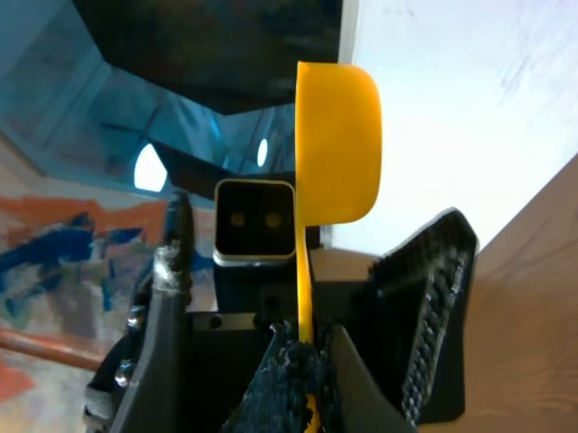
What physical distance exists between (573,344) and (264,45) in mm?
605

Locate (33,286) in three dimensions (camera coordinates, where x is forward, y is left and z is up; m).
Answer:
(1.008, 0.654, -0.180)

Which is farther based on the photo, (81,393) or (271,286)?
(81,393)

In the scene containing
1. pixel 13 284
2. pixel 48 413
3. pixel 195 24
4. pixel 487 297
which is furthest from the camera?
pixel 13 284

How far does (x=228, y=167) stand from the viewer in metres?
0.94

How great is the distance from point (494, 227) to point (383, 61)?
458 mm

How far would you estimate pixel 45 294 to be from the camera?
100.0cm

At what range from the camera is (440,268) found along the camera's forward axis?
0.406 feet

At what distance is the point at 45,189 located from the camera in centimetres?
115.1

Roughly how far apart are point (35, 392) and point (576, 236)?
1.11 metres

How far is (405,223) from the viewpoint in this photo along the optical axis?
866 millimetres

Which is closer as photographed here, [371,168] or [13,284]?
[371,168]

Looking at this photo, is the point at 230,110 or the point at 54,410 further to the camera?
the point at 54,410

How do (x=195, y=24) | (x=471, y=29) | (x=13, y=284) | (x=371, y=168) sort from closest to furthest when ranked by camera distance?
(x=371, y=168)
(x=471, y=29)
(x=195, y=24)
(x=13, y=284)

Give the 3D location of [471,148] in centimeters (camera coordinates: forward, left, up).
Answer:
(61.1, -29.0, 10.8)

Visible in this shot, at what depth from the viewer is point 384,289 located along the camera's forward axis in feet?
0.53

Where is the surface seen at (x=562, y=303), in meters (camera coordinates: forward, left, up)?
(0.532, -0.382, -0.122)

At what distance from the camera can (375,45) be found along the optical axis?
1.649 feet

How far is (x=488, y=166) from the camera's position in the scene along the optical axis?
2.086 feet

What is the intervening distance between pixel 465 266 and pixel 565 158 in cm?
60.0

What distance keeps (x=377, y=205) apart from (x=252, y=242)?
0.67 m

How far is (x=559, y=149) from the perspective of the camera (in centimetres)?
56.4

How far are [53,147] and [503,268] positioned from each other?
1.19m
